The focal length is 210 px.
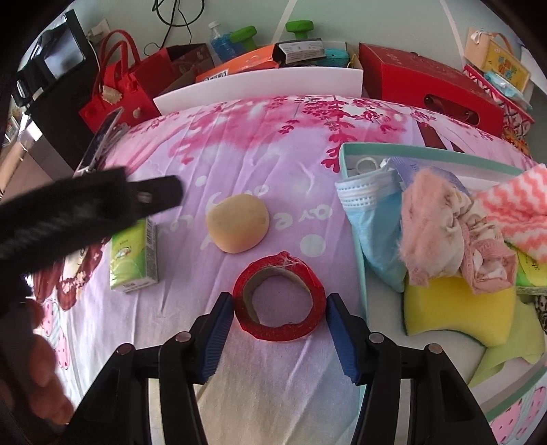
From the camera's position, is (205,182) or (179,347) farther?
(205,182)

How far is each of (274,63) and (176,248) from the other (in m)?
0.31

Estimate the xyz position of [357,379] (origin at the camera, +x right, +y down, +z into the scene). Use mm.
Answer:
(30, 51, 62)

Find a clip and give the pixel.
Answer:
(103, 140)

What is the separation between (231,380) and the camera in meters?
0.12

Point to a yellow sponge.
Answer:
(458, 308)

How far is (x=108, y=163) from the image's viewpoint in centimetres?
28.5

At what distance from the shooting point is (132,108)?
13.46 inches

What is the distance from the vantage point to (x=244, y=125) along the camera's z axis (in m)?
0.24

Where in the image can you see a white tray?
(388,331)

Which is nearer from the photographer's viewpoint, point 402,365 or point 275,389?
point 402,365

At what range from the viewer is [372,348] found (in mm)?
70

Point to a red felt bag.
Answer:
(116, 89)

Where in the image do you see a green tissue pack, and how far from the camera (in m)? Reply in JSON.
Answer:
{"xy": [135, 260], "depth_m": 0.145}

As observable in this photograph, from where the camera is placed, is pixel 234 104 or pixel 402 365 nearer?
pixel 402 365

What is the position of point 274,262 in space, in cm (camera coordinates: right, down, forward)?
(-0.2, 1.3, 12.8)

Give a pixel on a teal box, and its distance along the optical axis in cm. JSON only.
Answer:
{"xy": [363, 279], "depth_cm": 10.7}

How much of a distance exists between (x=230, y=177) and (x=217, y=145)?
0.07 m

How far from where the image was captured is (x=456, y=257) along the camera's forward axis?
7.5 centimetres

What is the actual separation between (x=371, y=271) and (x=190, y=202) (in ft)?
0.56

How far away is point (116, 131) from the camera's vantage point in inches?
13.26

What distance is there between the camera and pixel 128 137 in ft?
1.03

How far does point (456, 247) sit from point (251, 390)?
0.14 m
